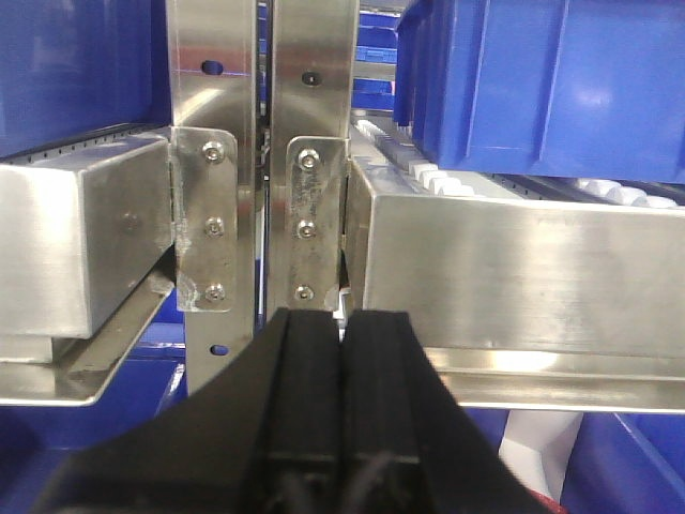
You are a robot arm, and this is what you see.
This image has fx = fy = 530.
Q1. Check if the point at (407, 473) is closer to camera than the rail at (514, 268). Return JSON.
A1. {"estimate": true}

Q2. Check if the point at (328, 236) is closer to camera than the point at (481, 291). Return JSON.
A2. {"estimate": false}

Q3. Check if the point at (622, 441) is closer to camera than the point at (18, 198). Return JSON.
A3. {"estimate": false}

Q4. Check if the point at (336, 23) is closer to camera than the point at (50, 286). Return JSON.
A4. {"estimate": false}

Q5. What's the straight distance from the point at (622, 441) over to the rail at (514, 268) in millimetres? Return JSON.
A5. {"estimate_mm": 760}

